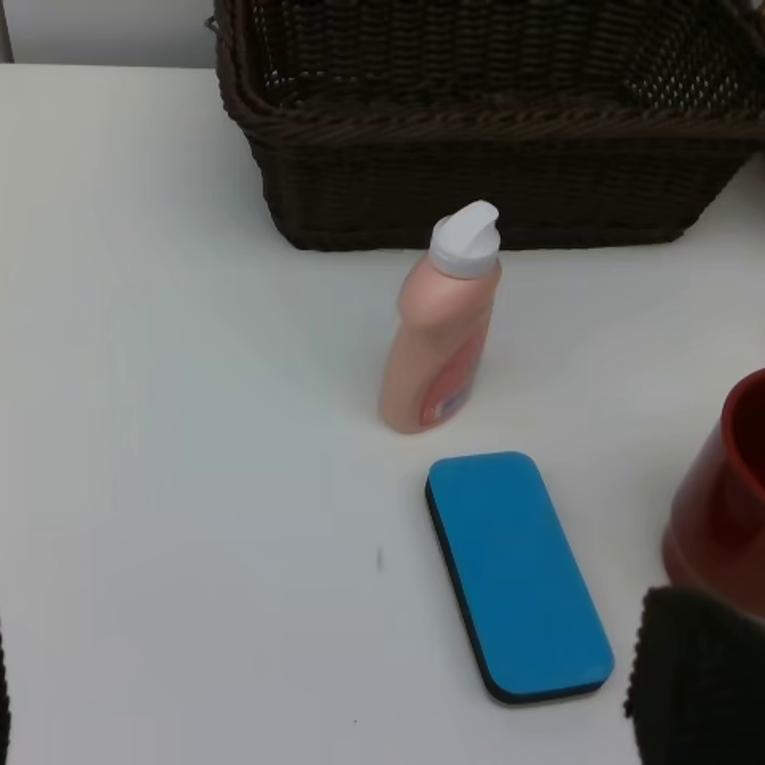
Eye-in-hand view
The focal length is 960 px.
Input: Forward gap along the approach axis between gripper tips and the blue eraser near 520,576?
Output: The along-axis distance from the fingertips to the blue eraser near 520,576 works out to 243 millimetres.
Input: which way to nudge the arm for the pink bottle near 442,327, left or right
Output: With the gripper as reference, the pink bottle near 442,327 sits to the right.
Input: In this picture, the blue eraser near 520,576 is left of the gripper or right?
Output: To grasp the blue eraser near 520,576, the jaws have to slide right.
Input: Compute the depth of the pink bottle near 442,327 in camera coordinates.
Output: Looking through the camera, the pink bottle near 442,327 is about 412 millimetres away.
